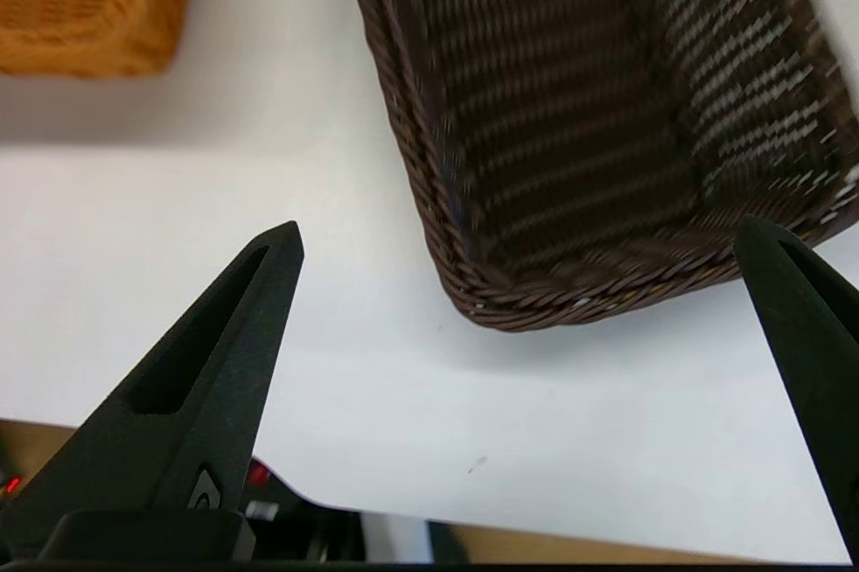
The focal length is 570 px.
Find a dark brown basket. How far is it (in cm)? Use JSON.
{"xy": [622, 107], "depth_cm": 35.0}
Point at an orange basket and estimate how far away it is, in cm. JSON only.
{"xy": [19, 6], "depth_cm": 38.6}
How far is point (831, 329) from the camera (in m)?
0.09
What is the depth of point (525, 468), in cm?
32.2
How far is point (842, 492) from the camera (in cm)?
8.9
